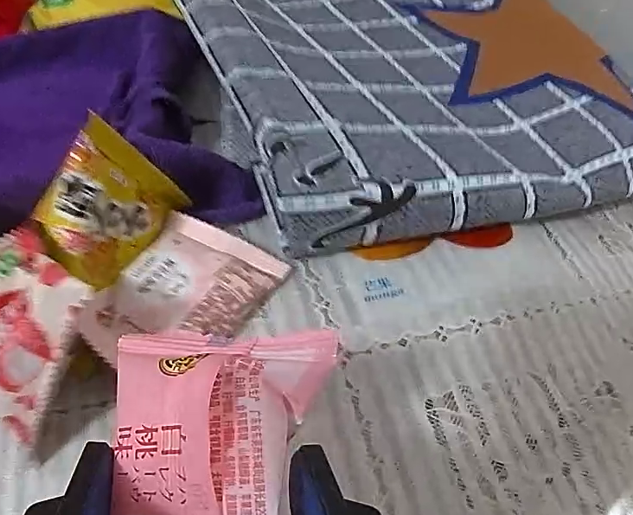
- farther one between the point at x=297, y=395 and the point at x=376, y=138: The point at x=376, y=138.
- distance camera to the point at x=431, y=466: 6.2 in.
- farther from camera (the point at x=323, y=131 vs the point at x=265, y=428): The point at x=323, y=131.
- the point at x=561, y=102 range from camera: 10.7 in.
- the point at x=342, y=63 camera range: 11.3 in.
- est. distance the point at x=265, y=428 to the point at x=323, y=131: 5.8 in.
